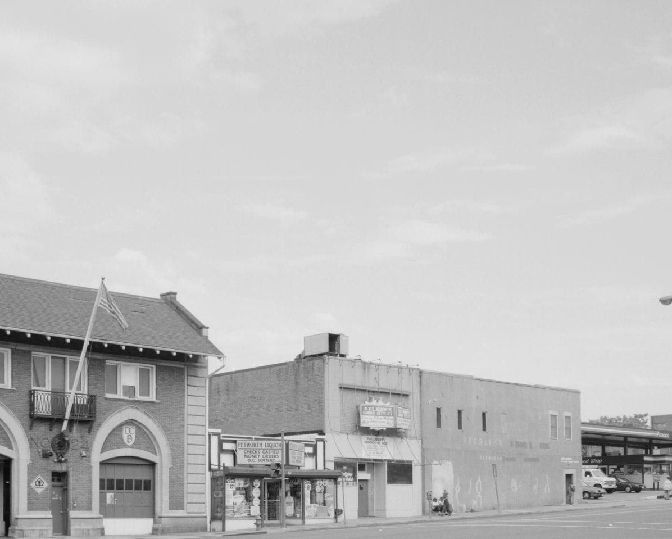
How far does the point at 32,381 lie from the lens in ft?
160

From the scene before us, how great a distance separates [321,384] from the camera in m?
69.4

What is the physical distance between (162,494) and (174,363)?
5.37 meters

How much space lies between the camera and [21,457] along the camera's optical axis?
4767 centimetres

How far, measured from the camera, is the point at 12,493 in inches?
1870

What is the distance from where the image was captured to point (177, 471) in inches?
2107

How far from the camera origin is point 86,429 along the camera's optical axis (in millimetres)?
50024

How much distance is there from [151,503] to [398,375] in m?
24.3

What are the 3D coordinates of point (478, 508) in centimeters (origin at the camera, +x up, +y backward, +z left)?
(-1418, -7814, -843)

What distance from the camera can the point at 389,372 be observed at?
73.5 m

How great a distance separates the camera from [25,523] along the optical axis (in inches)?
1842

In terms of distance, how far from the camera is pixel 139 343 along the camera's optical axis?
2048 inches

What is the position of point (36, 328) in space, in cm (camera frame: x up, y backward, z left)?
(-218, -4884, 1106)

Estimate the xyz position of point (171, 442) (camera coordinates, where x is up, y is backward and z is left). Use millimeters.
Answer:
(-6971, -53435, 6640)

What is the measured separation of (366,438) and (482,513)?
739 centimetres

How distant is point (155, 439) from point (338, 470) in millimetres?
16929
